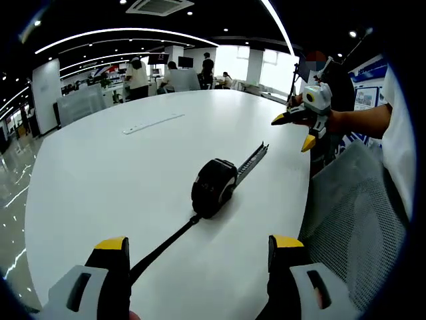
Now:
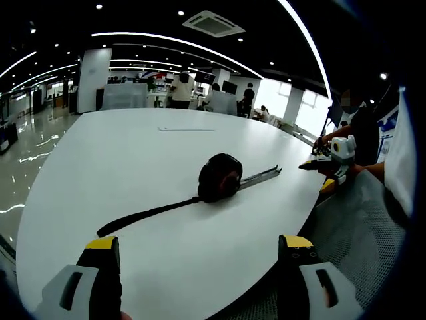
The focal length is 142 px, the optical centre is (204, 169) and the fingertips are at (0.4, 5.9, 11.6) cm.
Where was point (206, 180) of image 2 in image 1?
[199, 198]
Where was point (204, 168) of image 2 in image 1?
[195, 185]
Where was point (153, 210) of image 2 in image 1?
[157, 249]
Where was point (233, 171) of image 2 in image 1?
[230, 179]
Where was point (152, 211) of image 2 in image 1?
[157, 251]
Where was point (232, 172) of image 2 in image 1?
[228, 182]
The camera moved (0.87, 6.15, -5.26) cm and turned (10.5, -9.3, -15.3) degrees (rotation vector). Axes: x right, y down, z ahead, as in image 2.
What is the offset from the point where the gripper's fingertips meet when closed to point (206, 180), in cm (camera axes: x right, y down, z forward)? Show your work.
Match in image 1: (199, 198)
Lens distortion: small
Corrected for the turn = (199, 198) rotated by (-10.5, 9.3, 15.3) degrees = (211, 227)
Disparity in y = 227 - 180 = 47 px
Pixels from centre = 227 - 169 = 58 px
Depth = (focal length * move down - pixels from centre * move ahead) / disparity = (142 * 6.15 - 58 * (-5.26)) / 47 = (873.3 - (-305.08)) / 47 = 1178.38 / 47 = 25.1 cm
Right of the camera = (x - centre x) * depth / focal length = (206 - 204) * 25.1 / 142 = 0.4 cm
Down from the camera = (y - centre y) * depth / focal length = (180 - 169) * 25.1 / 142 = 1.9 cm
Offset = (right, down, depth) - fingertips = (0.4, 1.9, 25.1) - (0.4, 5.9, 11.6) = (0.0, -4.0, 13.5) cm
Between the fingers? no
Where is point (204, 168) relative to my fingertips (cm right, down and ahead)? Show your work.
Match in image 1: (195, 185)
Lens distortion: small
Corrected for the turn = (195, 185) rotated by (-10.5, 9.3, 15.3) degrees = (210, 212)
Disparity in y = 212 - 168 = 44 px
Pixels from centre = 212 - 169 = 43 px
Depth = (focal length * move down - pixels from centre * move ahead) / disparity = (142 * 6.15 - 43 * (-5.26)) / 44 = (873.3 - (-226.18)) / 44 = 1099.48 / 44 = 25.0 cm
Right of the camera = (x - centre x) * depth / focal length = (204 - 204) * 25.0 / 142 = 0.0 cm
Down from the camera = (y - centre y) * depth / focal length = (168 - 169) * 25.0 / 142 = -0.2 cm
Offset = (right, down, depth) - fingertips = (0.0, -0.2, 25.0) - (0.4, 5.9, 11.6) = (-0.4, -6.1, 13.4) cm
Between the fingers? no
